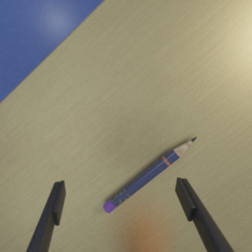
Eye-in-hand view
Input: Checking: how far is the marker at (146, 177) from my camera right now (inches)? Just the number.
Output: 8.9
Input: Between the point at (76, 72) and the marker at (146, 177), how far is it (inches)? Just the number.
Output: 5.2
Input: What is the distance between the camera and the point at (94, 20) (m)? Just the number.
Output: 0.212
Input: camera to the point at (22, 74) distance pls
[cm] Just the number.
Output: 98.7
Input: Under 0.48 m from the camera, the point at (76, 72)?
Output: yes
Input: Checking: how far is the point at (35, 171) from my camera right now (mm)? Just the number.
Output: 239
